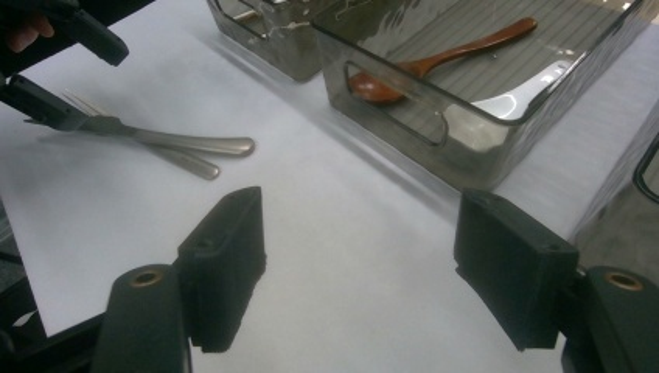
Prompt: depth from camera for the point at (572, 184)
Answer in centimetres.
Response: about 22.0 centimetres

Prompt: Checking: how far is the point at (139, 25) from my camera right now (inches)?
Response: about 16.2 inches

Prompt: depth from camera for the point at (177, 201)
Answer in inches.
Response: about 10.3 inches

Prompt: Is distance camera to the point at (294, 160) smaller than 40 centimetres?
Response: yes

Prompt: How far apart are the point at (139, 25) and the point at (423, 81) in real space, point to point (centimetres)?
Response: about 39.1 centimetres

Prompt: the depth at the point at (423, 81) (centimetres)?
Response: about 18.2 centimetres

